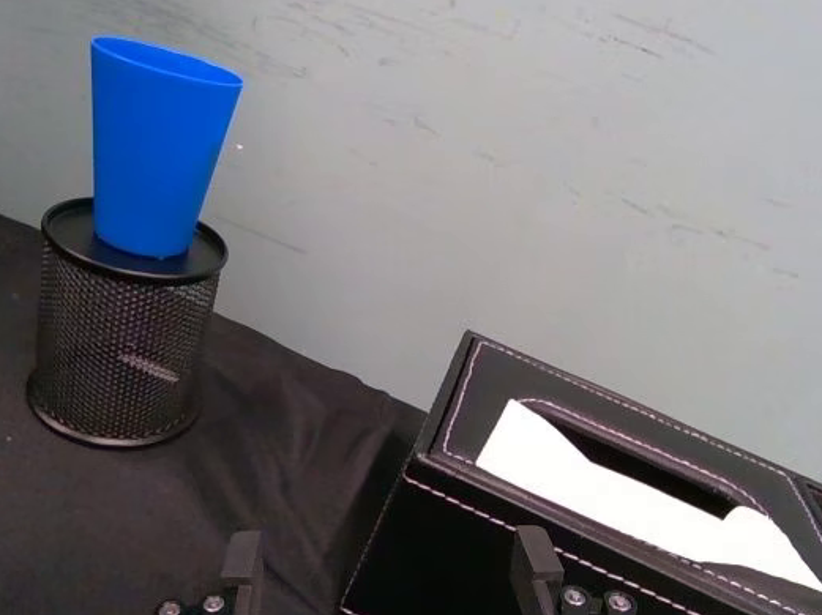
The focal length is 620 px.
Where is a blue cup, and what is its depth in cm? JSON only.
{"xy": [163, 103], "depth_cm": 24.0}
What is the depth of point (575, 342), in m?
0.688
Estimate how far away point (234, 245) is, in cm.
77.0
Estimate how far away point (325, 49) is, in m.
0.645
